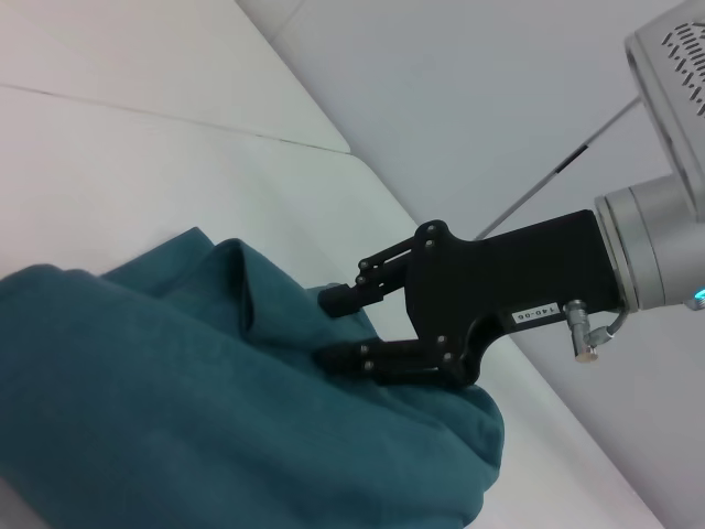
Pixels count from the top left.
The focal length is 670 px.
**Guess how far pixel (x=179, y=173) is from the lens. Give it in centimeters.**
47.3 centimetres

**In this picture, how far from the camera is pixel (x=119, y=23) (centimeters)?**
57.6 centimetres

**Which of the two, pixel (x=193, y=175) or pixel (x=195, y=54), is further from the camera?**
Pixel (x=195, y=54)

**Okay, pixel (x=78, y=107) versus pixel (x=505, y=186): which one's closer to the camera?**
Pixel (x=78, y=107)

